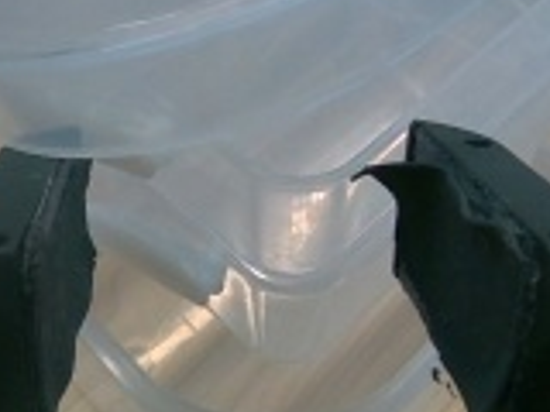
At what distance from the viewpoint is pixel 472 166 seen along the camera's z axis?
0.100m

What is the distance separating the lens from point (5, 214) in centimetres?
8.4

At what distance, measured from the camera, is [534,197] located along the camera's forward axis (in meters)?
0.092

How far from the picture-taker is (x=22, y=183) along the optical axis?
0.091 metres

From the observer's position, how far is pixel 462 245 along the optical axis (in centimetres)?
9.5

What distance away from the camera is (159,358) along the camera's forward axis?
243 millimetres

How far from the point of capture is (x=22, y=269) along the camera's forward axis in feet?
0.250

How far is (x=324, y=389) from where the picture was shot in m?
0.239
